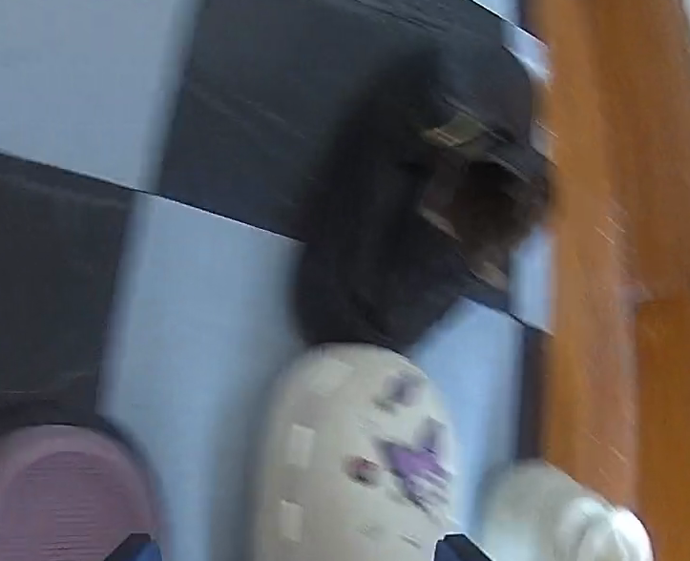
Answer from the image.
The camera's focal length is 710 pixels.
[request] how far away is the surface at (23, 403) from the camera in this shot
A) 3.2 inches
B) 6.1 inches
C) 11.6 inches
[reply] C
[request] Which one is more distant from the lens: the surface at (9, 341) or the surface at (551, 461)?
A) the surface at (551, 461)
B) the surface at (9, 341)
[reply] A
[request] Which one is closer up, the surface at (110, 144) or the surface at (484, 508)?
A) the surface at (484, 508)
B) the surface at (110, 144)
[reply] B
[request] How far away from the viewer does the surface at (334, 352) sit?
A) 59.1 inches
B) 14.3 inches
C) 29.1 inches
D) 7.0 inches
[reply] B
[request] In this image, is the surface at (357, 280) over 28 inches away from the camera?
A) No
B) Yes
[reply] A
